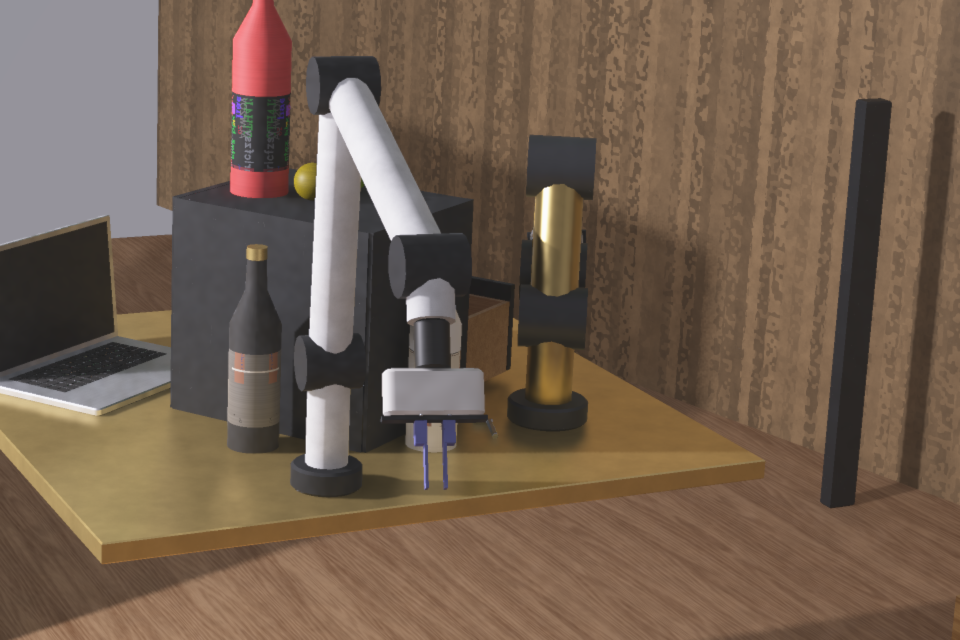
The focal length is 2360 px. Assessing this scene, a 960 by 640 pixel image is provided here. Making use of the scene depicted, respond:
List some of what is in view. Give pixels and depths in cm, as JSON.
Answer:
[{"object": "bottle", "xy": [254, 363], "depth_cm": 339.9}]

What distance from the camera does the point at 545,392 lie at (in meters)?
3.607

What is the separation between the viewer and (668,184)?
21.701 feet

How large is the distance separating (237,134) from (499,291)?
0.539 meters

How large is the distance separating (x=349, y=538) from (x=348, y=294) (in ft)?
7.817

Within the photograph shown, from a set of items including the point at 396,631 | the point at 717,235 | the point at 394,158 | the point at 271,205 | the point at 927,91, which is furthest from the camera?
the point at 717,235

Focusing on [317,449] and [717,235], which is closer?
[317,449]

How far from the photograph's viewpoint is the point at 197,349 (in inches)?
140.70

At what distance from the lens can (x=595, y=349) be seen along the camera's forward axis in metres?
6.950

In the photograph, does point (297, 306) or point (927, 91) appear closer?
point (297, 306)

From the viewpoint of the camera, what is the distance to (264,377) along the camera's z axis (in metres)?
3.409

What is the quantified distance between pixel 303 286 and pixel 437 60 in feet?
13.013

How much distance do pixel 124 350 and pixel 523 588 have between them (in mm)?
1664

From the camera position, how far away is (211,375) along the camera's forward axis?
3.571 meters

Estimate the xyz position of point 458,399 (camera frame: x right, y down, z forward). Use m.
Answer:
(-0.026, 0.095, 2.815)

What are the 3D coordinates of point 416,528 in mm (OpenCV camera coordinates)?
(-151, 496, 5615)

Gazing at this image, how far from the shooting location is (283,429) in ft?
11.563

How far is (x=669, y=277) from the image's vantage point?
6.663 m
